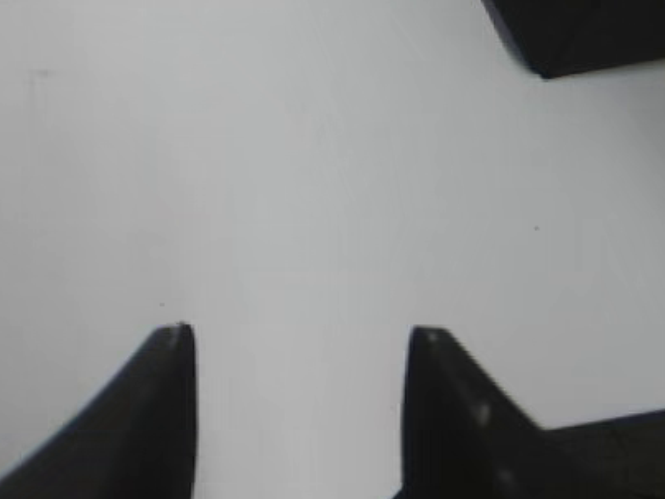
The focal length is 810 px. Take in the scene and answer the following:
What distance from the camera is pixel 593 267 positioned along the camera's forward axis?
0.388m

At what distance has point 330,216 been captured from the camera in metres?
0.378

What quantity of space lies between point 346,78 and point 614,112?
0.459 feet

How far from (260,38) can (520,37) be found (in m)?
0.135

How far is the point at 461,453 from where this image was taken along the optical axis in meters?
0.092

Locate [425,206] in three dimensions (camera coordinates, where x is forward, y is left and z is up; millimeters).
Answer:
(387, -44, 21)

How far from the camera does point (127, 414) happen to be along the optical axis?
91 mm

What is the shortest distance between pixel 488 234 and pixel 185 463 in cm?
29.3

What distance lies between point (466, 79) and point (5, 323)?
251 mm

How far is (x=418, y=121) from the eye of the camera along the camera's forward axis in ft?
1.323

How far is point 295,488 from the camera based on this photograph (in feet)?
1.098

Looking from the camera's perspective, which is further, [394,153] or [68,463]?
[394,153]

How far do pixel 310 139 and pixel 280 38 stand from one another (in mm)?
60

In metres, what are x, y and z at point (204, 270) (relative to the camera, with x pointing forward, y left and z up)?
(0.359, 0.057, -0.010)

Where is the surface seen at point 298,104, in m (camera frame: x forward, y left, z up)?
(0.396, 0.017, 0.072)

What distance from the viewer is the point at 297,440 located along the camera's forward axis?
1.119 feet

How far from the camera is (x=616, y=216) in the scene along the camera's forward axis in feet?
1.311

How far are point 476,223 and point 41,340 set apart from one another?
0.202 metres

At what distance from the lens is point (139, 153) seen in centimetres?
37.3

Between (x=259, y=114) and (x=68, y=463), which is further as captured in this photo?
(x=259, y=114)
